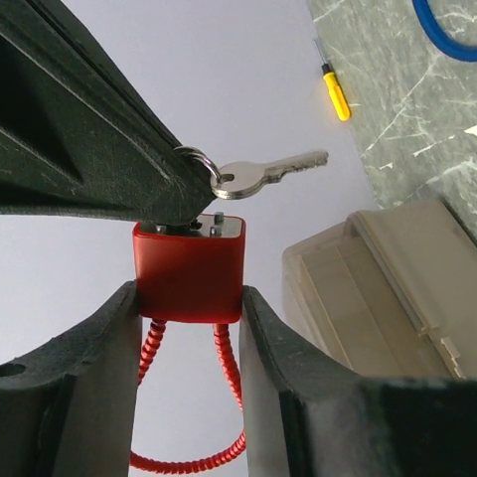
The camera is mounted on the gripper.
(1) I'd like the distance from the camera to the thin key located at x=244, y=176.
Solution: About 11.8 cm.
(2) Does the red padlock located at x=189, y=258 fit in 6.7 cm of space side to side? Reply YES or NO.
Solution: YES.
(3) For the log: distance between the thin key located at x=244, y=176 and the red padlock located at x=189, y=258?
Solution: About 3.0 cm.
